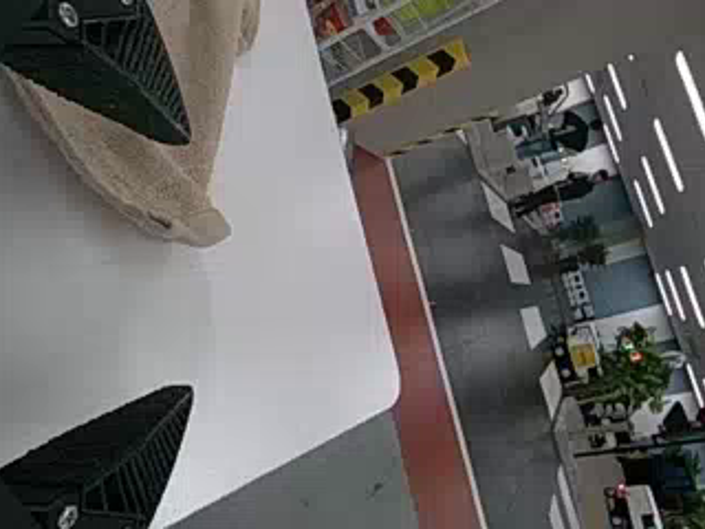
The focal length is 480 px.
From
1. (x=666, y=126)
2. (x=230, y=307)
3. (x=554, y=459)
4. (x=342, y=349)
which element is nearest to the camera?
(x=230, y=307)

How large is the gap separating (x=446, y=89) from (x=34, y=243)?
2482 mm

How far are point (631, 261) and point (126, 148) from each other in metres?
12.904

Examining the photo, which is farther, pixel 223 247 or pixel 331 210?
pixel 331 210

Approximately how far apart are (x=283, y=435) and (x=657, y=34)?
112.69 inches

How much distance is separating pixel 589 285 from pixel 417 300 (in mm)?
10143

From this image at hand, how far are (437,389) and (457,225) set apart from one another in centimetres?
215.3

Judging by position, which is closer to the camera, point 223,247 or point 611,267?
point 223,247

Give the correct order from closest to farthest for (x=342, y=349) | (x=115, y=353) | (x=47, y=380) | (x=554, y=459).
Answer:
1. (x=47, y=380)
2. (x=115, y=353)
3. (x=342, y=349)
4. (x=554, y=459)

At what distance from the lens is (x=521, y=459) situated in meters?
4.175

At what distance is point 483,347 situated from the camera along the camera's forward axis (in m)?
4.154

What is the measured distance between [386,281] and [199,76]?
7.770ft

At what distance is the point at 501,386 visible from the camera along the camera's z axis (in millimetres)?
4313

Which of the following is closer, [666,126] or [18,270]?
[18,270]

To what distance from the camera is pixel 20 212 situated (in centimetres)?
23.4

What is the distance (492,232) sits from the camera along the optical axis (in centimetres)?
625.3

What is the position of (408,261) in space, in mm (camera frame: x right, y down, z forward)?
(369, -21, 3097)

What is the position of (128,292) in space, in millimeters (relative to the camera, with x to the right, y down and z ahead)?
(-123, 15, 271)

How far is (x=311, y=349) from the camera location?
400 millimetres

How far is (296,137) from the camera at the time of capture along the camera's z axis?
1.599ft

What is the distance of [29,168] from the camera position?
0.243 metres

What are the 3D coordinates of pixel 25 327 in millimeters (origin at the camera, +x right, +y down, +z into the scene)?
(-145, 28, 220)

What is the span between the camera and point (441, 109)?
8.719 feet
